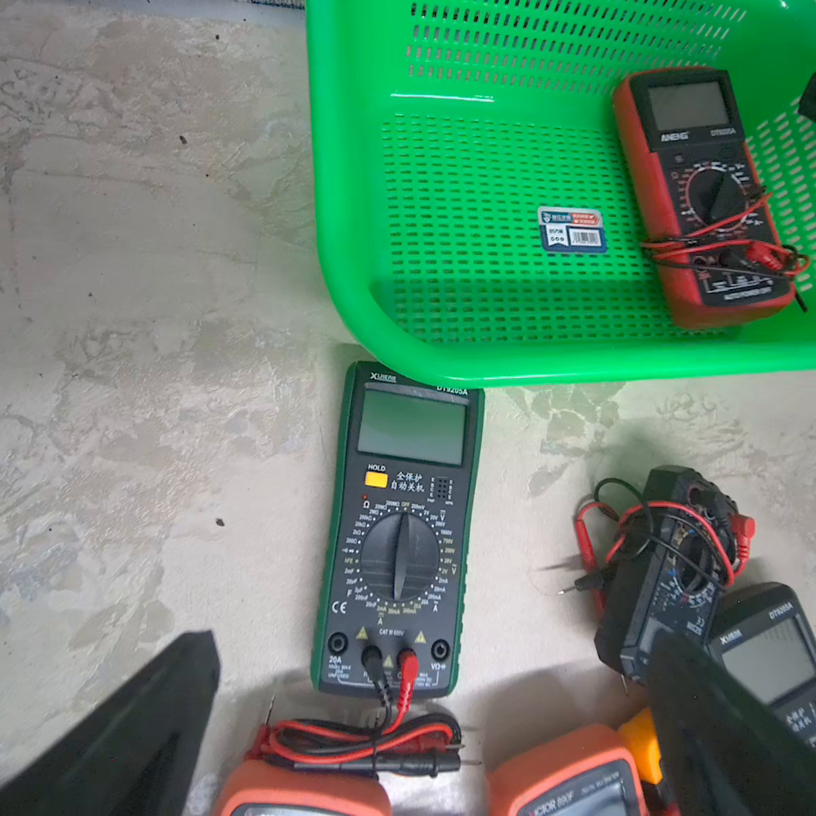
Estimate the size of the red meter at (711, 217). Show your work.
Actual size ~ 19.1 cm
Opposite edges: (653, 70), (752, 320)
Size in the image = sqrt((752 - 653)**2 + (320 - 70)**2) = 269 px
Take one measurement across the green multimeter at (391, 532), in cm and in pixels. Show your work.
Actual size ~ 7.6 cm
Opposite edges: (331, 525), (467, 541)
Size in the image = sqrt((467 - 331)**2 + (541 - 525)**2) = 137 px
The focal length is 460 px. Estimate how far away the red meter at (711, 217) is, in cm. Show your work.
Depth = focal length * actual size / size in the image = 460 * 19.1 / 269 = 32.7 cm
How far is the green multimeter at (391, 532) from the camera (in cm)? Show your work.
Depth = focal length * actual size / size in the image = 460 * 7.6 / 137 = 25.5 cm
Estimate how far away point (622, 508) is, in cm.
31.0
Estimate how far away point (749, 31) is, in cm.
32.7
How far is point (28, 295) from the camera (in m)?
0.26
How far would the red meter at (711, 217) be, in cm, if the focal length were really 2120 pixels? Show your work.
Depth = focal length * actual size / size in the image = 2120 * 19.1 / 269 = 150.5 cm
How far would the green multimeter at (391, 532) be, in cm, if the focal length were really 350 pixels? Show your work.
Depth = focal length * actual size / size in the image = 350 * 7.6 / 137 = 19.4 cm
